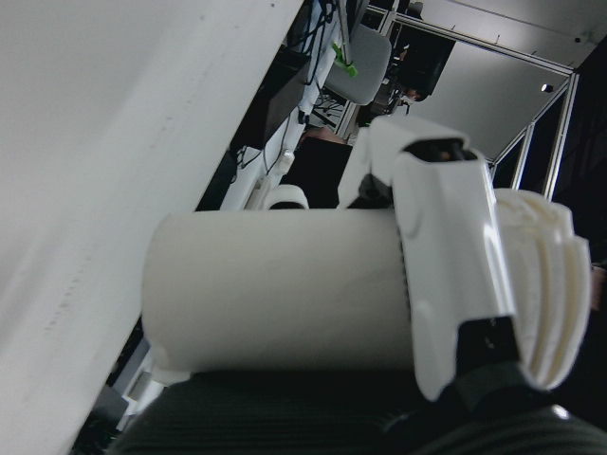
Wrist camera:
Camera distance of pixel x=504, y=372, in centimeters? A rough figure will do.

8cm

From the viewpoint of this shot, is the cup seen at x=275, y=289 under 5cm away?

no

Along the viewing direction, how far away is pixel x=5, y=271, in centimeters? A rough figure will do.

24cm

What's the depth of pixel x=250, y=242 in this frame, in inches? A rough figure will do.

5in

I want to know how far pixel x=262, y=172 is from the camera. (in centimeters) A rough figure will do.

101cm

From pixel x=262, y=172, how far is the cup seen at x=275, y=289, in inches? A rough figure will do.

36in

